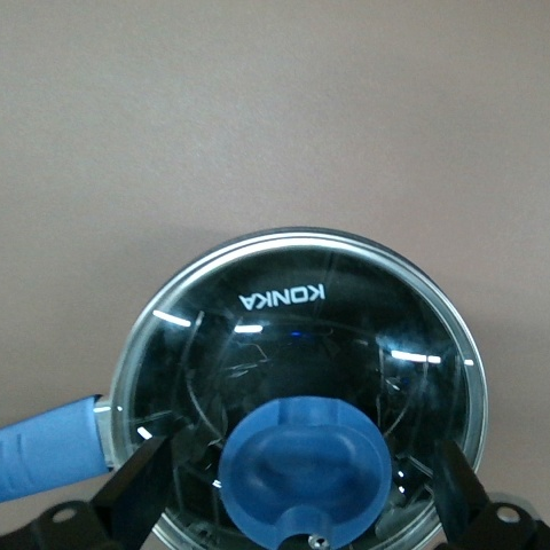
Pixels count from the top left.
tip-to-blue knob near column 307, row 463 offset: 2 mm to the right, 3 mm down and 7 mm back.
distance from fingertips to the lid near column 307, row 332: 45 mm.
